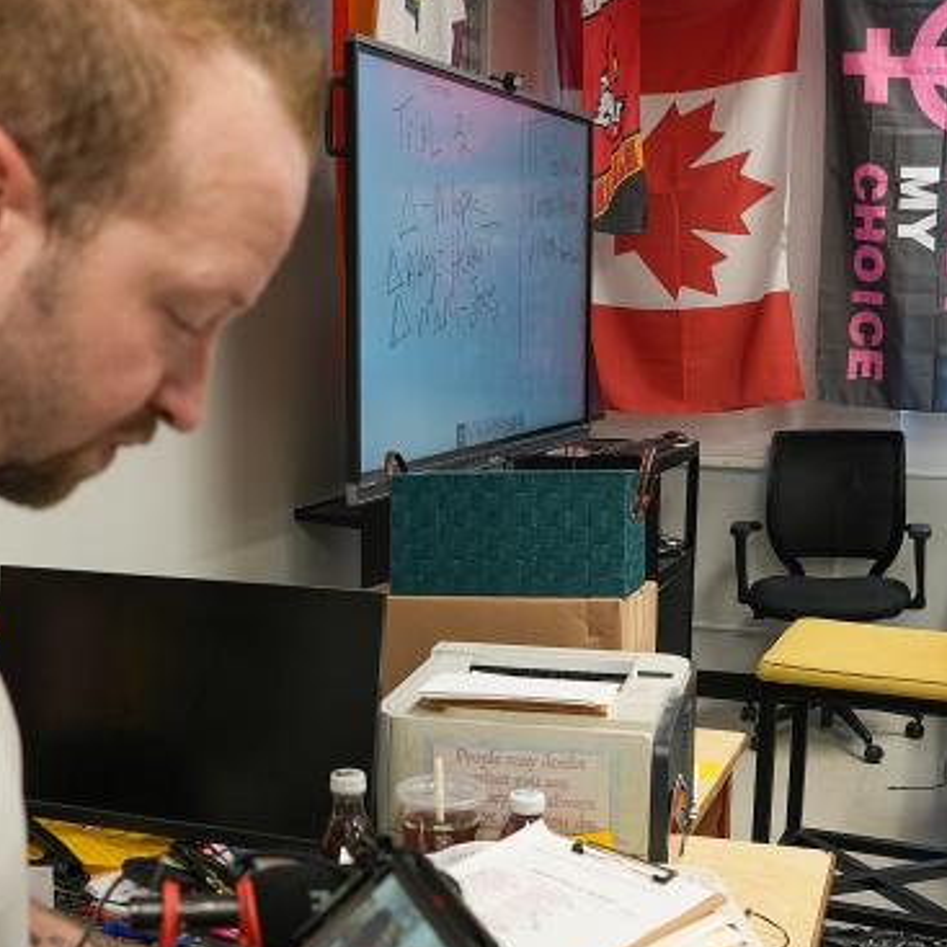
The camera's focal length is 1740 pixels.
(1) What's the additional depth of the cardboard box at pixel 514,625 compared with pixel 189,34? Tell me briefly.
Solution: My estimate is 3.5 ft.
(2) What is the depth value of pixel 156,747? Tell me briefly.
Solution: It's about 5.7 ft away.
(3) What's the depth to pixel 163,749? Tell me briefly.
Solution: Around 5.7 ft.
